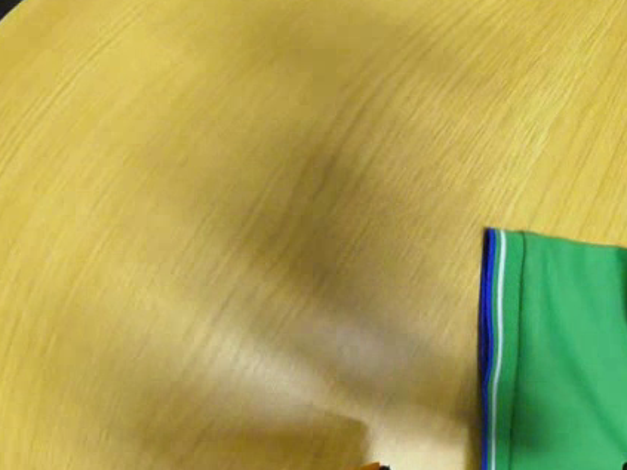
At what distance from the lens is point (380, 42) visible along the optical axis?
186mm

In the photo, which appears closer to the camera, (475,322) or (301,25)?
(475,322)

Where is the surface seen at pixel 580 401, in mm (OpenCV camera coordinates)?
(99, 74, 151)

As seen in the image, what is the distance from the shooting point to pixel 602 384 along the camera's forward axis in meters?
0.153

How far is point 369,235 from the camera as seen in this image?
16.7cm

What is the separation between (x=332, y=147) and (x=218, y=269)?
0.063m

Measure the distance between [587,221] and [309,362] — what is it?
0.423 ft

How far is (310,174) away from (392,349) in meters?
0.076

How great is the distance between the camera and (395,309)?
16.2 centimetres

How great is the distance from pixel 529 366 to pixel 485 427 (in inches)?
1.23

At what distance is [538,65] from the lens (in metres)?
0.189

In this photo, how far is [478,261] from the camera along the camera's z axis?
0.167 meters

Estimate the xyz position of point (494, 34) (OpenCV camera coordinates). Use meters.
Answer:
(0.073, -0.107, 0.191)

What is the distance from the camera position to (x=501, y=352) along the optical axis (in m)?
0.155

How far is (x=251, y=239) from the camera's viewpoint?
165 millimetres

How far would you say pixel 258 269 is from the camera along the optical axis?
16.3cm

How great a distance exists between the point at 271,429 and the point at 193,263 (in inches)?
2.65

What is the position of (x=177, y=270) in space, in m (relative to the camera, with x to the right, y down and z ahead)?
(-0.049, 0.012, 0.161)

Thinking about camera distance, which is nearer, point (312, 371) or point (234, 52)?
point (312, 371)

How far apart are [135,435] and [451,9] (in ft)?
0.763
